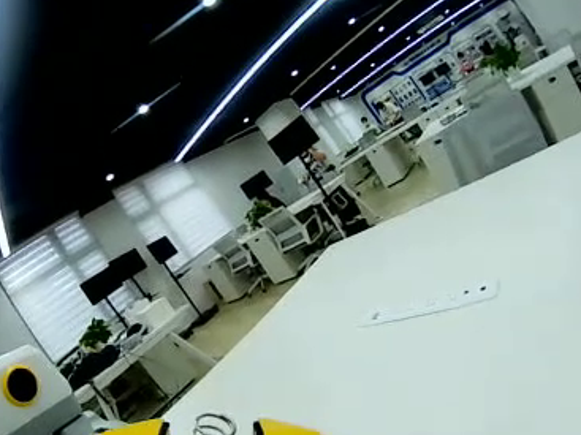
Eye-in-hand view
Prompt: Give me the range from the camera to the surface at (79,264). [metres]
Response: 4.06

Prompt: What depth does the camera see the surface at (222,337) at (metres)?
Response: 3.63

Prompt: Give me the range from the camera to the surface at (110,363). [metres]
Response: 1.91

Prompt: I'm checking: the surface at (406,317) further than 0.24 m from the camera?
Response: yes

